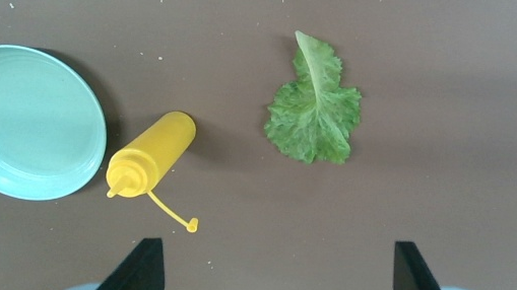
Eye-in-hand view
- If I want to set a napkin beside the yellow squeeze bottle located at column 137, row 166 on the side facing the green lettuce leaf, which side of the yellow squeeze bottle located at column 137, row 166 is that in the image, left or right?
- Right.
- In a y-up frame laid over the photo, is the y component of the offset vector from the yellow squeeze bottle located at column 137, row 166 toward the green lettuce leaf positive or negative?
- Positive.
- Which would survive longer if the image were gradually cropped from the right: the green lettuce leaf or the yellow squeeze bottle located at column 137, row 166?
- The yellow squeeze bottle.
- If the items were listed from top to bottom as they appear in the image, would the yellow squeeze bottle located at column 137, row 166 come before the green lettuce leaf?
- No.
